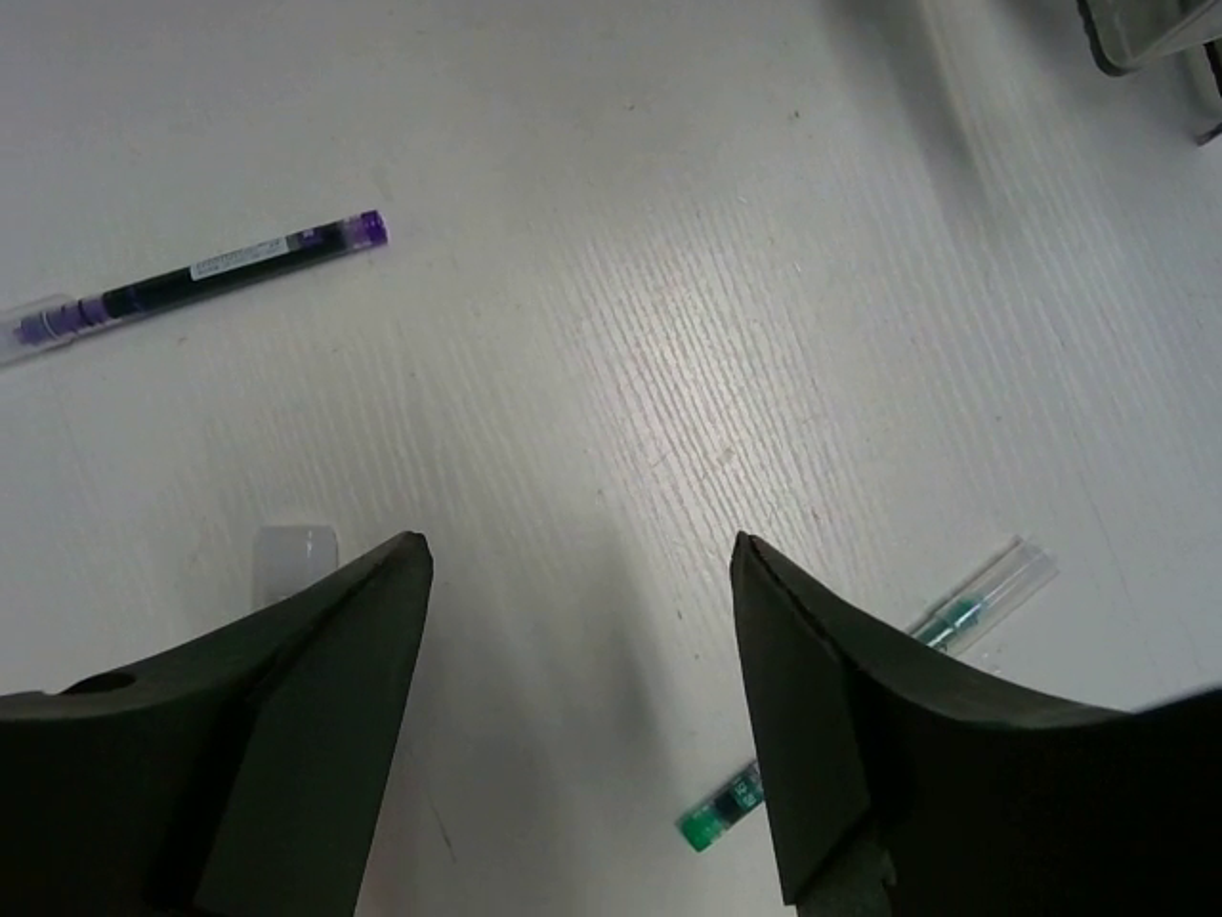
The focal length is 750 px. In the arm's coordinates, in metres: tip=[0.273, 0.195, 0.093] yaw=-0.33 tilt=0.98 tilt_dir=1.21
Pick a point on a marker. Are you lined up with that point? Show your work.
Marker: pixel (48, 323)
Where the gripper would land, going straight down: (577, 546)
Gap right in the image ≈ -0.159 m
Gap up in the image ≈ 0.065 m
Image right, in the arm's axes = (cos(yaw), sin(yaw)) = (cos(-0.33), sin(-0.33)) = (0.946, -0.324)
Image up, in the arm's axes = (-sin(yaw), cos(yaw)) = (0.324, 0.946)
Move = gap right × image right + gap up × image up = -0.159 × (0.946, -0.324) + 0.065 × (0.324, 0.946) = (-0.129, 0.113) m
Goal = tip + move = (0.273, 0.195) + (-0.129, 0.113) = (0.144, 0.308) m
Length of the move = √((-0.129)² + 0.113²) = 0.171 m
Lined up (within 0.02 m)? 0.171 ≥ 0.02, so no
